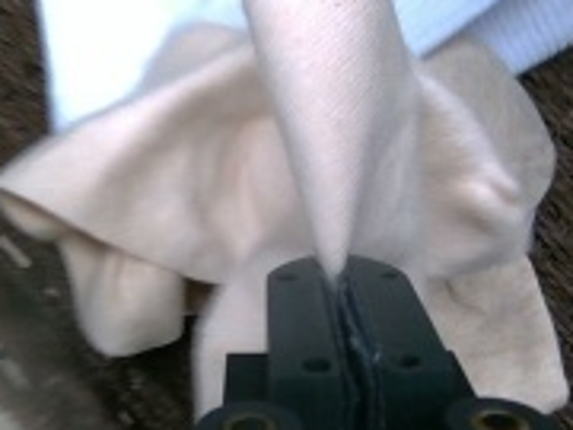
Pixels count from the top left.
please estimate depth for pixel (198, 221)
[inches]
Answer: 8.2 inches
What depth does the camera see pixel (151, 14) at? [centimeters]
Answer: 24.1 centimeters
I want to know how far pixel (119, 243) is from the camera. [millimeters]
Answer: 195 millimeters
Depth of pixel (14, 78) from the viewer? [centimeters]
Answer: 25.1 centimeters
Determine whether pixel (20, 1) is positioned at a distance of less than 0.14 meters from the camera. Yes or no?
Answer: no
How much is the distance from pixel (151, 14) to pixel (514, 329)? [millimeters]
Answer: 158 millimeters
